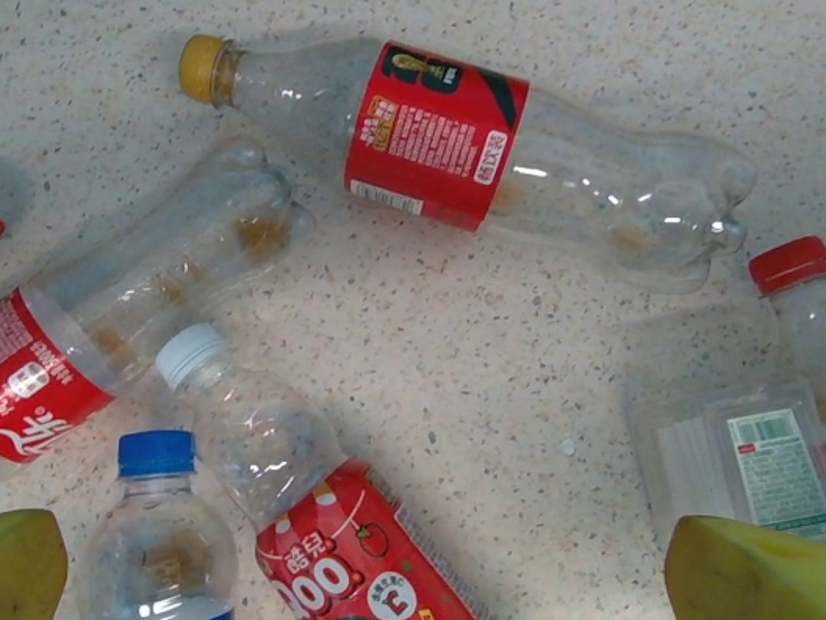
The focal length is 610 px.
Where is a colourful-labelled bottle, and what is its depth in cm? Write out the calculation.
Pixel: (384, 606)
Edges: (279, 591), (392, 495)
Span in pixels = sqrt((392 - 279)^2 + (591 - 495)^2) = 148 px
True span ≈ 5.4 cm
Distance from the camera = focal length * true span / span in pixels = 610 * 5.4 / 148 = 22.3 cm
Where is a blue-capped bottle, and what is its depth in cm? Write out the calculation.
Pixel: (158, 567)
Edges: (80, 565), (237, 565)
Span in pixels = 237 - 80 = 157 px
True span ≈ 5.9 cm
Distance from the camera = focal length * true span / span in pixels = 610 * 5.9 / 157 = 22.9 cm
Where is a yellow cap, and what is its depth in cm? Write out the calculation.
Pixel: (201, 54)
Edges: (192, 96), (205, 35)
Span in pixels = sqrt((205 - 192)^2 + (96 - 35)^2) = 62 px
True span ≈ 2.8 cm
Distance from the camera = focal length * true span / span in pixels = 610 * 2.8 / 62 = 27.5 cm
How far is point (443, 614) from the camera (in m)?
0.214
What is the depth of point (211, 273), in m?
0.258
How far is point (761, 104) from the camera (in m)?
0.326
